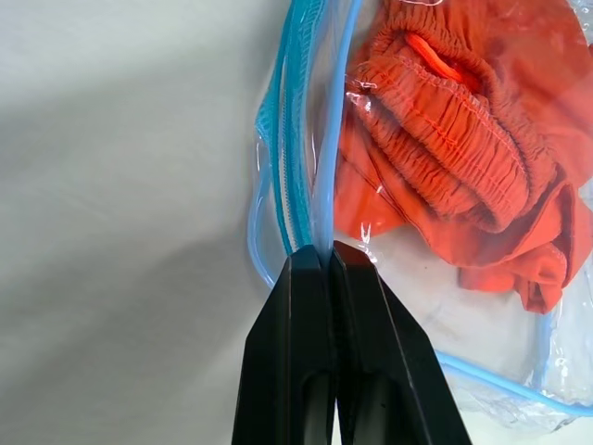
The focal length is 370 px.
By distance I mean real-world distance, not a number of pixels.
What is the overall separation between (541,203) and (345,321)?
0.434ft

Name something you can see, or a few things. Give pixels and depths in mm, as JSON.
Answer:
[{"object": "cloth", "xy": [453, 138], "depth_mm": 125}]

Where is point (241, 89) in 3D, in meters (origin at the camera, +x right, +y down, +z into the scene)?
(-0.021, -0.055, 0.150)

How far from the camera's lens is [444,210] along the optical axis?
0.138 meters

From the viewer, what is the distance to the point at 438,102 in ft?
0.403

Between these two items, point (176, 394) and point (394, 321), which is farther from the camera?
point (176, 394)

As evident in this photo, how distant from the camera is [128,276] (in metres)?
0.121

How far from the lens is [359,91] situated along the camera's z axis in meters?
0.124

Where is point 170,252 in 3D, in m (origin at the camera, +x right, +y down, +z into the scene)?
(-0.042, 0.011, 0.128)

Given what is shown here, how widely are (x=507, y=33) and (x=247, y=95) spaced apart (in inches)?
4.38

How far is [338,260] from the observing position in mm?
78

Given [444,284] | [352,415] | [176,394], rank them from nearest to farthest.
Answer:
[352,415]
[176,394]
[444,284]

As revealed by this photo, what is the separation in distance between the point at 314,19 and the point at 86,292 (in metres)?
0.110

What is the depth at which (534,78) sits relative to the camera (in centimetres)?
15.2

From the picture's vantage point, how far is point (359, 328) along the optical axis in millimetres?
63

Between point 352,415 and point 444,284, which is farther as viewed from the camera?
point 444,284

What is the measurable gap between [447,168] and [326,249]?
6.9 cm

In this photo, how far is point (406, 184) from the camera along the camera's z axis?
0.439 feet
